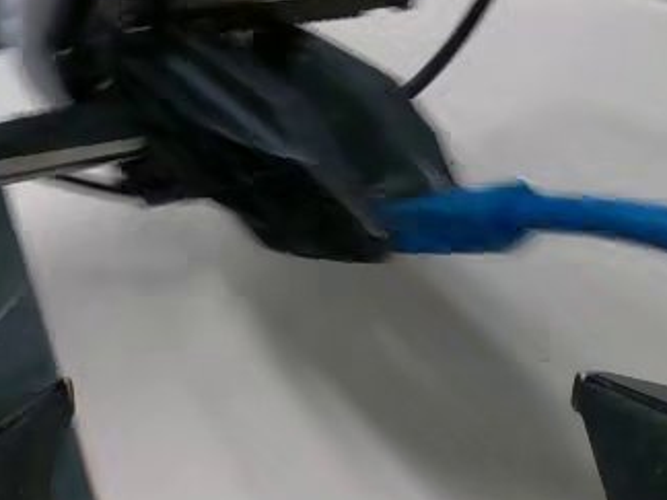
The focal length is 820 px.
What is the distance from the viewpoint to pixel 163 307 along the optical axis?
28.2 centimetres

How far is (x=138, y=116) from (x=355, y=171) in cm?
5.3

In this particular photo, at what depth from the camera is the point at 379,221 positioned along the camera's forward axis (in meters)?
0.127

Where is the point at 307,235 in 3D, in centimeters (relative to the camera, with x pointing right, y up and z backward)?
(-0.5, 0.2, -13.9)

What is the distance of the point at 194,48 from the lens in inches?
6.17

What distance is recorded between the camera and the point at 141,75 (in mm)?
158

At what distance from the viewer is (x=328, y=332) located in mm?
254

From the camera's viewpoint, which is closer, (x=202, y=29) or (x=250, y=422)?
(x=202, y=29)

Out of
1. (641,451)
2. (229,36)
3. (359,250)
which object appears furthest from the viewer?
(229,36)

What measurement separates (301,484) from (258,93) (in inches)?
4.58

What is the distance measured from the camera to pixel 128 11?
0.158 meters

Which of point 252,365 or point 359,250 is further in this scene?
point 252,365

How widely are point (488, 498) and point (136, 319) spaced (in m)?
0.139

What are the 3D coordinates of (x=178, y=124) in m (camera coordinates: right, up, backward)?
(-0.030, 0.024, -0.155)

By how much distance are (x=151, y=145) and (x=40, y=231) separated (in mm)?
189

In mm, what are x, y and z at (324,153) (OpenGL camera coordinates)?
(-2, 15, -133)

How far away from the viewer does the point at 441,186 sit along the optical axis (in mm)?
135

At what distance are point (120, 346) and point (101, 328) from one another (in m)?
0.014

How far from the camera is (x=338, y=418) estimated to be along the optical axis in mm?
229

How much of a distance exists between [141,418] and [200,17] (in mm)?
134

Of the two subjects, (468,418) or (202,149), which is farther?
(468,418)

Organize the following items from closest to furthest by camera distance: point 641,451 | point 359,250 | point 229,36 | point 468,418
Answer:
1. point 641,451
2. point 359,250
3. point 229,36
4. point 468,418

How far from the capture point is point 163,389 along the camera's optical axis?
0.834 feet
